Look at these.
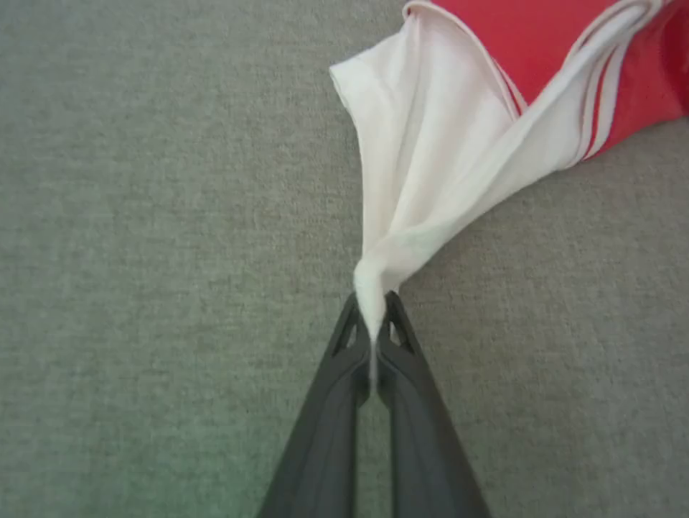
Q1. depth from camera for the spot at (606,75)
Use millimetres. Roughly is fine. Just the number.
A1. 133

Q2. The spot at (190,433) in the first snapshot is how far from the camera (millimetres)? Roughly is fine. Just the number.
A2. 105

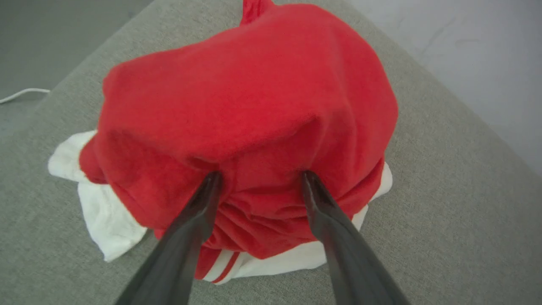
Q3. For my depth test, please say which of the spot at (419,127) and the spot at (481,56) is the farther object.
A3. spot at (481,56)

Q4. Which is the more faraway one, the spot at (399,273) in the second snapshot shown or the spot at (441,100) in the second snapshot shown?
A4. spot at (441,100) in the second snapshot shown

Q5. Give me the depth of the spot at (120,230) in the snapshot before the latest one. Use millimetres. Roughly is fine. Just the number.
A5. 122

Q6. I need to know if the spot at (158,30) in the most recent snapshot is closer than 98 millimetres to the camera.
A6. No.

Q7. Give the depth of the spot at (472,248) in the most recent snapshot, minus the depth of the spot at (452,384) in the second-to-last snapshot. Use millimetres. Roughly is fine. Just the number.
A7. 99

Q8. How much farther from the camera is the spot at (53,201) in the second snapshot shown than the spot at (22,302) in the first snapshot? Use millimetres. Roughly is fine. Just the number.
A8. 45

